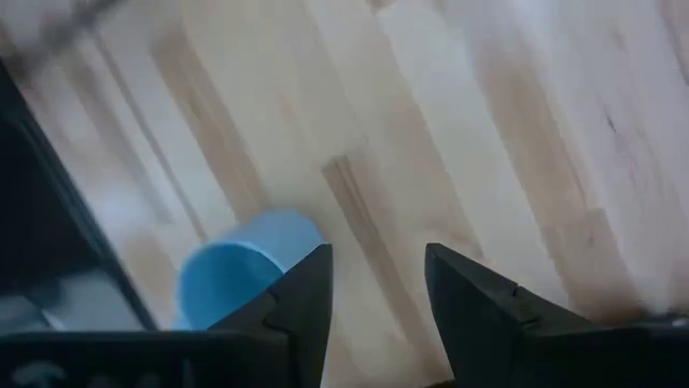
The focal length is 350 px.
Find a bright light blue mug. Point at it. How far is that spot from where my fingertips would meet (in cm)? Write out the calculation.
Where the fingertips would meet: at (379, 255), depth ≈ 10.9 cm
Bright light blue mug: at (238, 263), depth ≈ 27.4 cm
Forward = object depth - fingertip depth = 27.4 - 10.9 = 16.5 cm
Right of the fingertips ≈ -9.5 cm
Down from the fingertips ≈ 3.5 cm
Distance = √(forward² + right² + down²) = √(16.5² + (-9.5)² + 3.5²) = 19.4 cm
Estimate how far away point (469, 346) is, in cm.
7.6
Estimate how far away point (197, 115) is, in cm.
29.3
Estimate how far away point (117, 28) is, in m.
0.290
